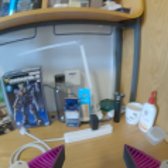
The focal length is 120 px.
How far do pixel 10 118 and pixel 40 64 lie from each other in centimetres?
34.1

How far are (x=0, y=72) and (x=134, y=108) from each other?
31.82 inches

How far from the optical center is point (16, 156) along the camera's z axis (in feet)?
1.28

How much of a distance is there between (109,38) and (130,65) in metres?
0.22

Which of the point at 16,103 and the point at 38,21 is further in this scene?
the point at 16,103

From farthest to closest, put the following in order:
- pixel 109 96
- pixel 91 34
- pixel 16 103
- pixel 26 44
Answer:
pixel 109 96
pixel 91 34
pixel 26 44
pixel 16 103

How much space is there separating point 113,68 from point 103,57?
0.336 ft

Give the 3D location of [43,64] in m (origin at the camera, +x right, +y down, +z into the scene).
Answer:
(-0.236, -0.118, 0.683)

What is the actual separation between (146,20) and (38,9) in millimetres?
475

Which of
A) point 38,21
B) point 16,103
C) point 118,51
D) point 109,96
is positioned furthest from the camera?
point 109,96

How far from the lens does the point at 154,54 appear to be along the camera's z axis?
486 millimetres

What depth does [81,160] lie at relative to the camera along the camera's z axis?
1.310ft

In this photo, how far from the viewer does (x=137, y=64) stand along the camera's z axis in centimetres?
59.1

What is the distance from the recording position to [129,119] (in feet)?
1.93

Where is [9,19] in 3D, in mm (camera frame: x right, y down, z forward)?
(-271, -243, 332)

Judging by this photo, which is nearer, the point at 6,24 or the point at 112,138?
the point at 6,24

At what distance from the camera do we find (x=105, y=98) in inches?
34.04

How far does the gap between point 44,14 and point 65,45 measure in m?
0.30

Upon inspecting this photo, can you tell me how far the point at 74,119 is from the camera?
584mm

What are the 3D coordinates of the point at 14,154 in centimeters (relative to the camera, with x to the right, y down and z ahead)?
(-30.9, 29.1, 40.5)

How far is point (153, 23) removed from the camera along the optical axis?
1.466ft

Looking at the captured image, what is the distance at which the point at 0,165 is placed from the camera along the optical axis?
33.0cm

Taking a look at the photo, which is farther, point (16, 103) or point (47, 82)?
point (47, 82)
